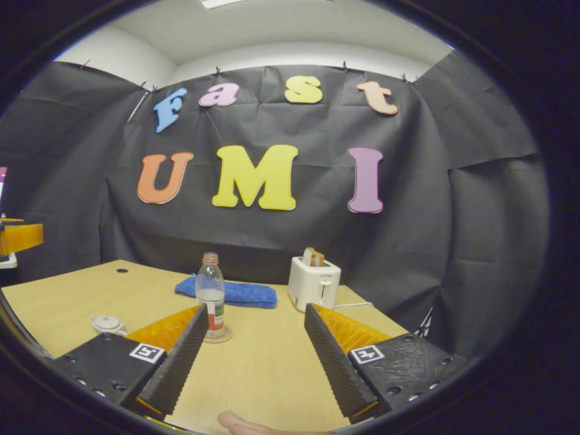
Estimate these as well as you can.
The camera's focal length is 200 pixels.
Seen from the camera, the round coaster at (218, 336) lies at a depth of 33.3 cm.
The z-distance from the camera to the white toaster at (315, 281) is 52.4 cm.
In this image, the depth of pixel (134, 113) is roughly 88.8 cm.
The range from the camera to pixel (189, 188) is 81.0 cm.
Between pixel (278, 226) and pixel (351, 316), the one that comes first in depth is pixel (351, 316).
